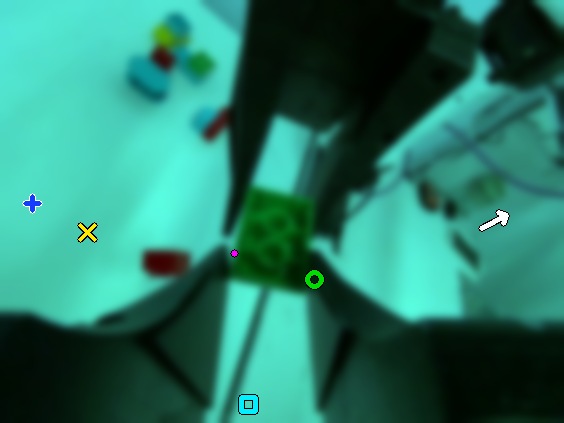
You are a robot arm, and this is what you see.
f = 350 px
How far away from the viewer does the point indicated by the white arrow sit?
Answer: about 41.7 inches
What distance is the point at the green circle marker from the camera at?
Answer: about 4.3 inches
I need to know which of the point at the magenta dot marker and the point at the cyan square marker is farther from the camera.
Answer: the point at the cyan square marker
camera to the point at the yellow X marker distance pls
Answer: about 15.0 inches
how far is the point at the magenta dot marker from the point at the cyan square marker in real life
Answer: about 13.3 inches
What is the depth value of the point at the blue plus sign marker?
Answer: about 14.2 inches
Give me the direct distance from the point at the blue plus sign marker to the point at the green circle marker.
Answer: about 14.7 inches
